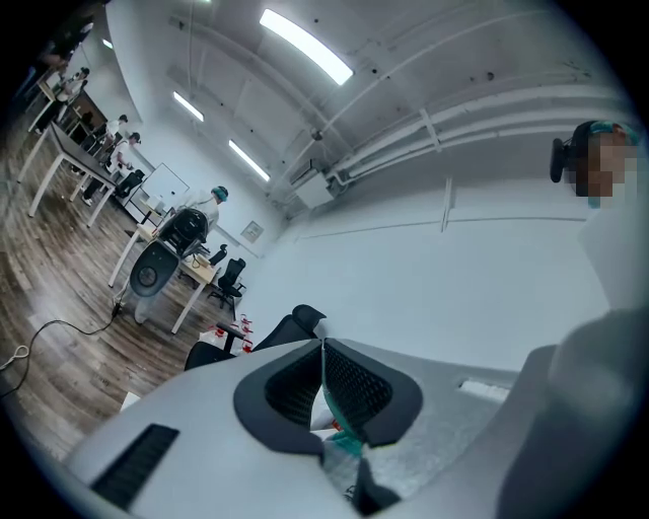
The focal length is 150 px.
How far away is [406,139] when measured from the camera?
1.292 meters

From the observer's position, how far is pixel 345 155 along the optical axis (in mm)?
2030

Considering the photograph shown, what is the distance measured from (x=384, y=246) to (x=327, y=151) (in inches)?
82.33

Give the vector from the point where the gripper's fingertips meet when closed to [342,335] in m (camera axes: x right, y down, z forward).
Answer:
(0.134, 0.477, 0.942)

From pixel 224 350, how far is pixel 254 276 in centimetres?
316.2

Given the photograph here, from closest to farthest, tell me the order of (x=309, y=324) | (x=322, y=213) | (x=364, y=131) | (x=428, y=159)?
(x=309, y=324) < (x=428, y=159) < (x=364, y=131) < (x=322, y=213)

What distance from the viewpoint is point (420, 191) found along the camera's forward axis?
1457mm

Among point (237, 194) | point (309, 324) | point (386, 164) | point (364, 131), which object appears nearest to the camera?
point (309, 324)

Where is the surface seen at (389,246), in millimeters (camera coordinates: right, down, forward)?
(585, -130, 1279)

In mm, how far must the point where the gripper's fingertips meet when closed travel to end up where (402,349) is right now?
853

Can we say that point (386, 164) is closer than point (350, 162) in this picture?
Yes

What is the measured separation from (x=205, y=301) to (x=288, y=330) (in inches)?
111.22

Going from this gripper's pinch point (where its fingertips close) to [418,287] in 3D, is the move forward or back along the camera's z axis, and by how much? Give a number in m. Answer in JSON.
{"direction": "forward", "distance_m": 0.770}

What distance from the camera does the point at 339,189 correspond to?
105.36 inches

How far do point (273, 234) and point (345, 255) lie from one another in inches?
153.03

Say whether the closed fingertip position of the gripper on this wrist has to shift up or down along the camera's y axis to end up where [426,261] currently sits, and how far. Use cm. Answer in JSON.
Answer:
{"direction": "up", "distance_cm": 5.9}

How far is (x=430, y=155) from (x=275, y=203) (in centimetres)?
438.4

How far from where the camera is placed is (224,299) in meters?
3.530

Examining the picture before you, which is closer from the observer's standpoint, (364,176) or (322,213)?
(364,176)

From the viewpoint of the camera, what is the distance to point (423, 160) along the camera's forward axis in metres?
1.803

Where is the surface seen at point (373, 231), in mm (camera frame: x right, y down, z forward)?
(544, -323, 1587)

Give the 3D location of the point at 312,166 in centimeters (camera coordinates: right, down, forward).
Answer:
(-16.6, -160.9, 236.7)

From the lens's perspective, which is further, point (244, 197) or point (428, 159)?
point (244, 197)

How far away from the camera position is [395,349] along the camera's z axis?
2.432 ft

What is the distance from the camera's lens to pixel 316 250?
225.3cm

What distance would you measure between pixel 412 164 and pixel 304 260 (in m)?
2.228

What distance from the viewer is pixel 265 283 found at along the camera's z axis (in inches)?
117.00
